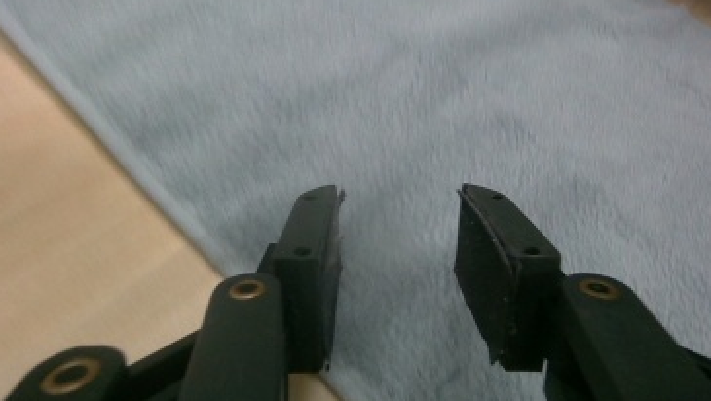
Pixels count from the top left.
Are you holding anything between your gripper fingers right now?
No, there is nothing between my gripper fingers.
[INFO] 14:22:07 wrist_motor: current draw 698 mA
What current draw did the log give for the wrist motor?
The log gave a current draw of 698 mA for the wrist motor.
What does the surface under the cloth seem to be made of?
Light-coloured wood
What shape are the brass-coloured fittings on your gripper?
They are round, like small rings.
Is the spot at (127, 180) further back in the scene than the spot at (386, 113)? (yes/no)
no
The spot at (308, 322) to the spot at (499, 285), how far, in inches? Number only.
1.4
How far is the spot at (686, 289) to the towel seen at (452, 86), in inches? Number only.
4.6
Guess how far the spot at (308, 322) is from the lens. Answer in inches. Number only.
3.0
